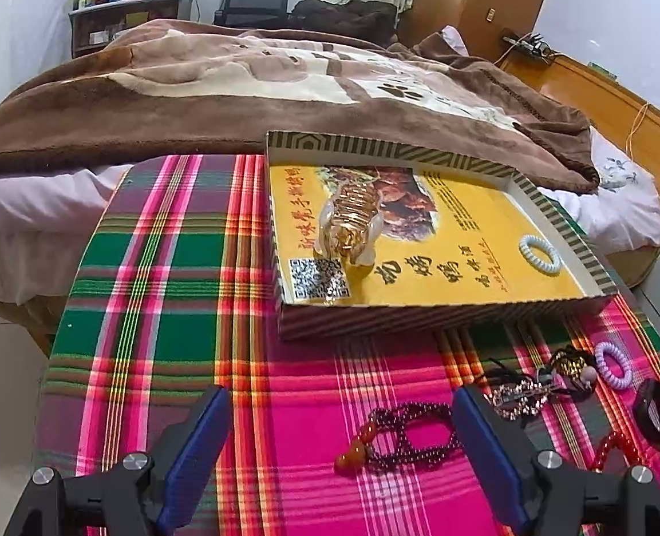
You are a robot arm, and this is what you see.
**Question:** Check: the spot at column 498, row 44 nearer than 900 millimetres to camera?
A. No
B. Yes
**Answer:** A. No

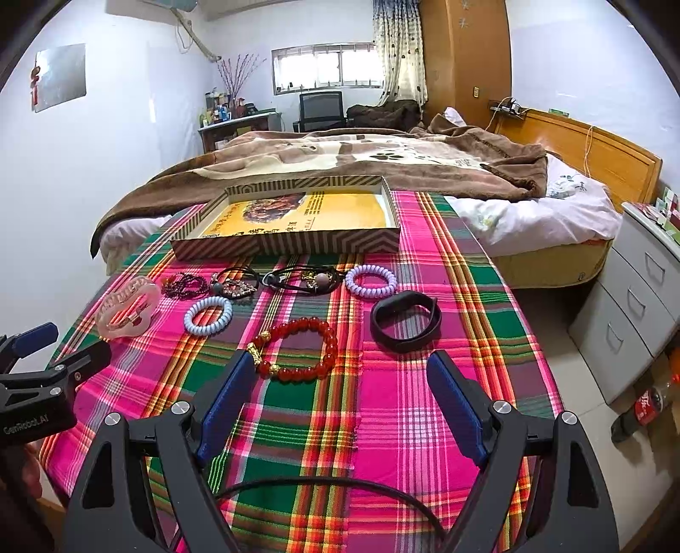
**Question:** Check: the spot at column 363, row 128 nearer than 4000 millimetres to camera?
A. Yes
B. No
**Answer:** A. Yes

